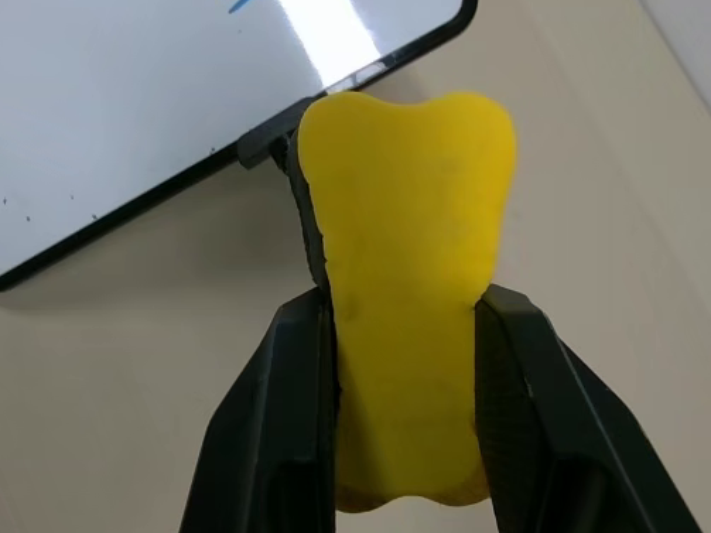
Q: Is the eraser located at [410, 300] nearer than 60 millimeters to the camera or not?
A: no
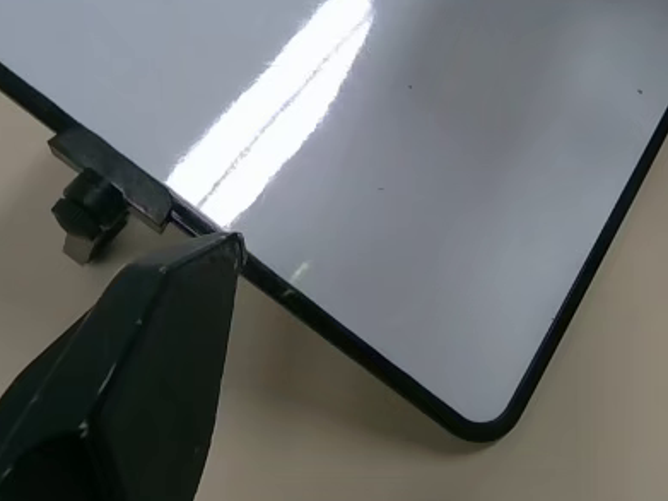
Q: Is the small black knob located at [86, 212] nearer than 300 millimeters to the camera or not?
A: yes
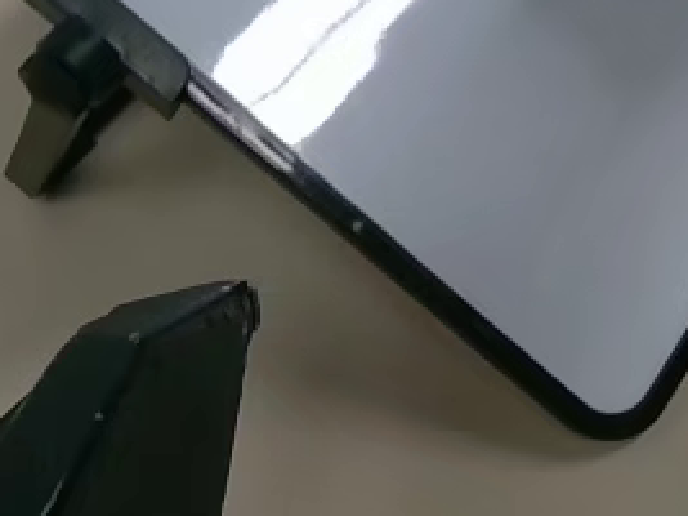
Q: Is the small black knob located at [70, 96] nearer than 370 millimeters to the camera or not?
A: yes
